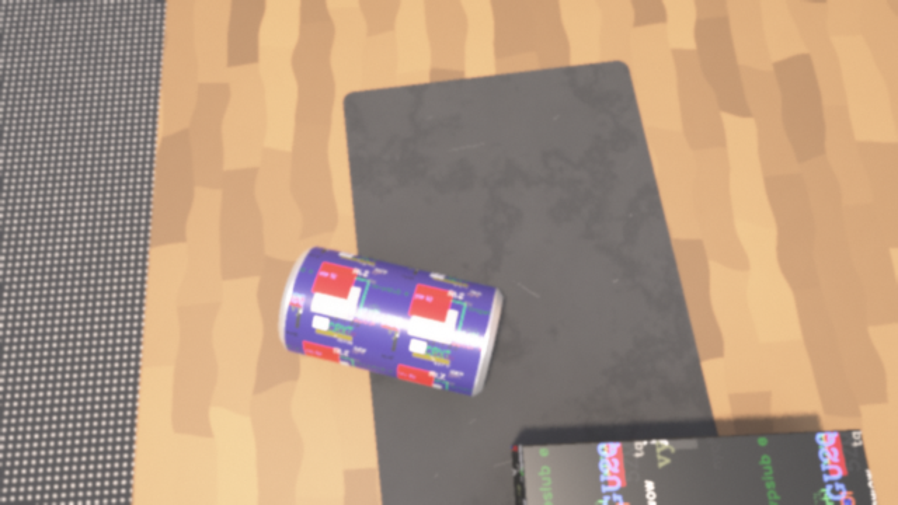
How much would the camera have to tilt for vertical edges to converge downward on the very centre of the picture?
about 17 deg
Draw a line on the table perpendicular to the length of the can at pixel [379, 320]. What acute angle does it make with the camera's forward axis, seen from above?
about 14 deg
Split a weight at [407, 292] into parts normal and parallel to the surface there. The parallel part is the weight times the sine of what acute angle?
about 21 deg
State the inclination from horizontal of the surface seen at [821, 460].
about 0 deg
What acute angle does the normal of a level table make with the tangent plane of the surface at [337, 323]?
about 64 deg
